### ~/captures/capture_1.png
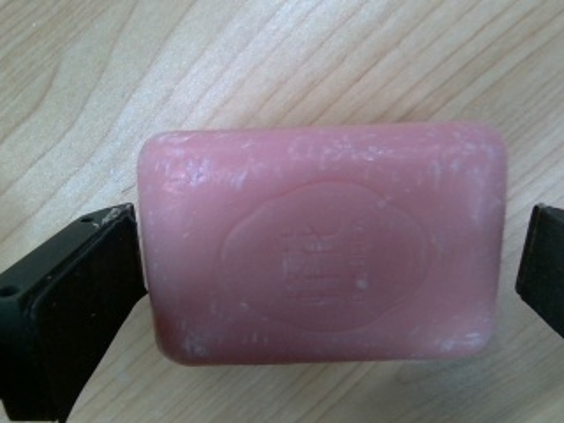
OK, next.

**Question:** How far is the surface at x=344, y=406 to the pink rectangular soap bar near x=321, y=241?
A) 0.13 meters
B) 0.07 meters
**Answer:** B) 0.07 meters

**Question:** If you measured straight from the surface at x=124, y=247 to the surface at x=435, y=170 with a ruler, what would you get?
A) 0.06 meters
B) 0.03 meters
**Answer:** A) 0.06 meters

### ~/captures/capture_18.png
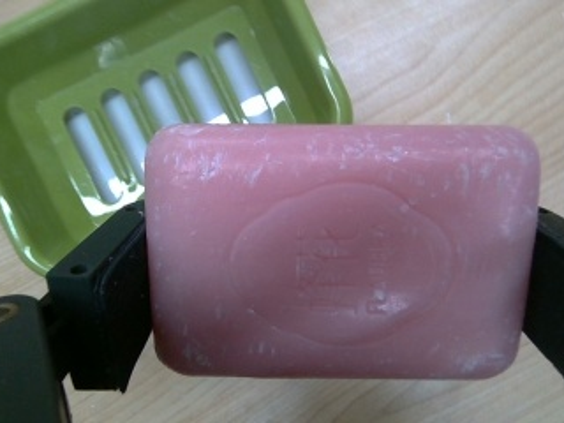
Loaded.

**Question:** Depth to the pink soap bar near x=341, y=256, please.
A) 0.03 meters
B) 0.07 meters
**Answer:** B) 0.07 meters

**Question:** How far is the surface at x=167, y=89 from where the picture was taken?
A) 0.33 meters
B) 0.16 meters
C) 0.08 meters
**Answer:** B) 0.16 meters

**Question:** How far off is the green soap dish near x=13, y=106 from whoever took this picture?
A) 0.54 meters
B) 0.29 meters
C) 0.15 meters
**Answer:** C) 0.15 meters

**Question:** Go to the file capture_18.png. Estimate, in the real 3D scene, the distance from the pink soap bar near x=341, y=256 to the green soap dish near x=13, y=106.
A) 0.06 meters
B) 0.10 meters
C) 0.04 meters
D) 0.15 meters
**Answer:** D) 0.15 meters

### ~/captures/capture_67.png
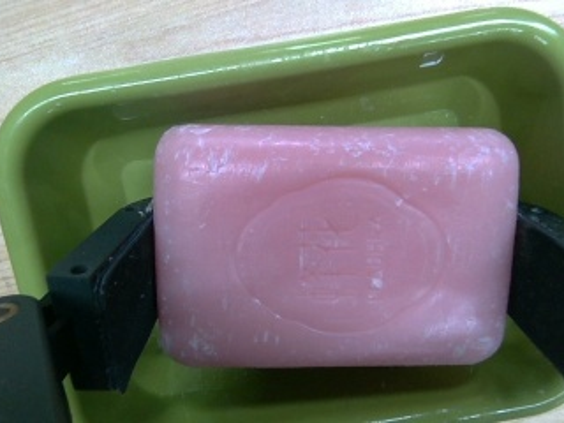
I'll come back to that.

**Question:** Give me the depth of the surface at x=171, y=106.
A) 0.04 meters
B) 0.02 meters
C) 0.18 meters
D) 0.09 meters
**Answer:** D) 0.09 meters

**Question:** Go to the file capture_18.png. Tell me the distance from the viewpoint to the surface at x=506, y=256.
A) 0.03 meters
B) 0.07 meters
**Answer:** B) 0.07 meters

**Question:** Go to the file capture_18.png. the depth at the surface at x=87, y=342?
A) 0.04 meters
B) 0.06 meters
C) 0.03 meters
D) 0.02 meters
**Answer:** B) 0.06 meters

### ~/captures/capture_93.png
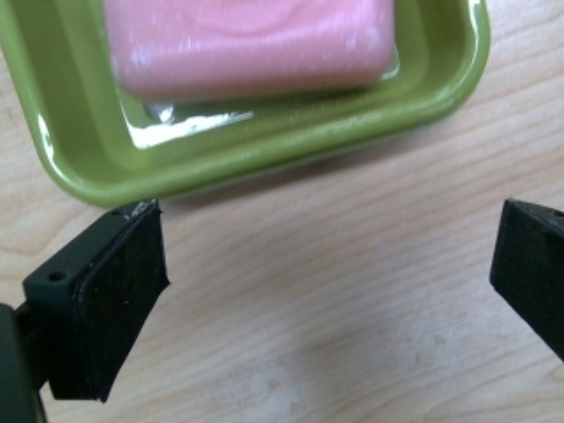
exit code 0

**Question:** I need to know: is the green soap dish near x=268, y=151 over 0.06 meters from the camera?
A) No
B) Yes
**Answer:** B) Yes

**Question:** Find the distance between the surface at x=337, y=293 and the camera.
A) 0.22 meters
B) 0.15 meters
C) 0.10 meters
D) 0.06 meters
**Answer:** B) 0.15 meters

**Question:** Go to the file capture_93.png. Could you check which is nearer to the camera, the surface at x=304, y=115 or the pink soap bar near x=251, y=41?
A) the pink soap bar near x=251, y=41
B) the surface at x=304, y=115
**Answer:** A) the pink soap bar near x=251, y=41

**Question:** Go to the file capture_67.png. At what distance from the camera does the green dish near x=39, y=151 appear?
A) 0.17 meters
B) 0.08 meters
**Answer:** B) 0.08 meters

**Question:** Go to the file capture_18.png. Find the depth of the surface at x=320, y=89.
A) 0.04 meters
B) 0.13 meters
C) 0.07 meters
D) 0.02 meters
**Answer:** B) 0.13 meters

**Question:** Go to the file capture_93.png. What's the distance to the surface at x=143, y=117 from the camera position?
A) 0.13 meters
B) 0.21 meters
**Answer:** A) 0.13 meters

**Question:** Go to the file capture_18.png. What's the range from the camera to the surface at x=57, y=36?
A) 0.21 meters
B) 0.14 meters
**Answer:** B) 0.14 meters

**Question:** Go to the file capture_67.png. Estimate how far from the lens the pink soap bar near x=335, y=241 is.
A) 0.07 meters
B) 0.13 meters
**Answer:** A) 0.07 meters

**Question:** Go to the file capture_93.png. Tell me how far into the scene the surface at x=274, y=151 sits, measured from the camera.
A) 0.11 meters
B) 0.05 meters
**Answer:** A) 0.11 meters

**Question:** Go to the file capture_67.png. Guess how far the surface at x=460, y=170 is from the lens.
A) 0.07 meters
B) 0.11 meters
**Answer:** A) 0.07 meters

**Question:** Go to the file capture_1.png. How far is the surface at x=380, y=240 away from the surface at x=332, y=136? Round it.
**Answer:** 0.02 meters.

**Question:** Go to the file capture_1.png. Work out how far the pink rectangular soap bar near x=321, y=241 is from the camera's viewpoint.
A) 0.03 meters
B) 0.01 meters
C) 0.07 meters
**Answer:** C) 0.07 meters

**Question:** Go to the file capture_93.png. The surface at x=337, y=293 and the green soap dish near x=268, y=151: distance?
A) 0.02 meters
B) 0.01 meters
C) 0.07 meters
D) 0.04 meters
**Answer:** C) 0.07 meters

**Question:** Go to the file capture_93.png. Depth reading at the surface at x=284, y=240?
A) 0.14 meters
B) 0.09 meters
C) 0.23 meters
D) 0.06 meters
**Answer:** A) 0.14 meters

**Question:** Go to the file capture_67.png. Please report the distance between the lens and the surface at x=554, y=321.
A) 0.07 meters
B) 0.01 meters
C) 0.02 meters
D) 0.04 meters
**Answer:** A) 0.07 meters

